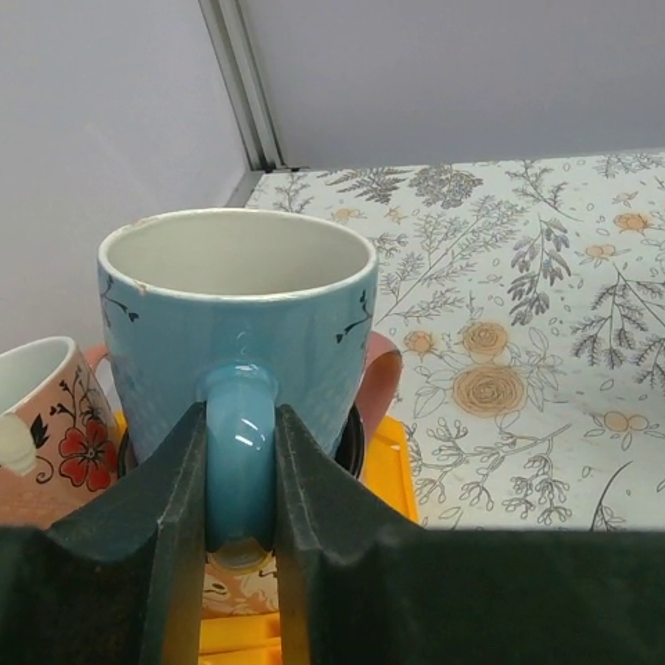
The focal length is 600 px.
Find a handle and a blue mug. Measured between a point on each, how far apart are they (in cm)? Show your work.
Handle: pixel (240, 387), depth ≈ 14.0 cm
Blue mug: pixel (219, 331), depth ≈ 14.8 cm
Difference across the image ≈ 1.4 cm
Depth difference = 14.8 - 14.0 = 0.8 cm
Distance = √(difference across the image² + depth difference²) = √(1.4² + 0.8²) = 1.6 cm
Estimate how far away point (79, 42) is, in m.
0.408
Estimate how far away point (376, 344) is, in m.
0.243
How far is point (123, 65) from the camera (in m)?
0.452
